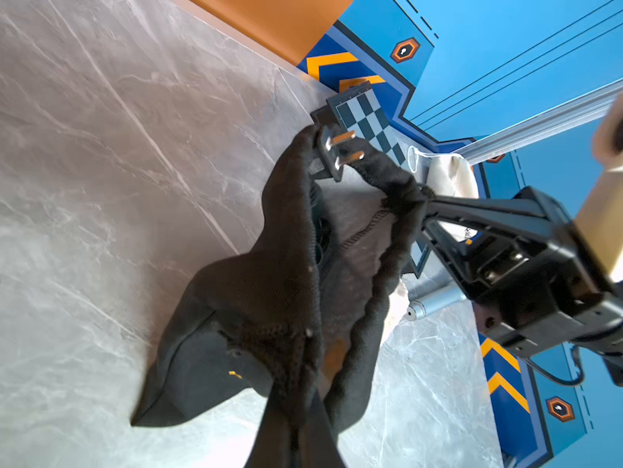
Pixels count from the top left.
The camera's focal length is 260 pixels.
When you look at this picture and think about how far things are from the camera, which would you say is nearer, the spot at pixel (x=178, y=229) or the spot at pixel (x=440, y=230)? Answer in JSON. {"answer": "spot at pixel (x=440, y=230)"}
how far is the spot at pixel (x=440, y=230) from the spot at pixel (x=169, y=301) in real life
[centimeters] Answer in JSON. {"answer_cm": 23.6}
So which is further, the spot at pixel (x=470, y=176) or the spot at pixel (x=169, y=301)? Answer in JSON. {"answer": "spot at pixel (x=470, y=176)"}
Is the spot at pixel (x=467, y=131) nearer to the camera than the spot at pixel (x=64, y=151), or the other way round? Answer in JSON. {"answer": "spot at pixel (x=64, y=151)"}
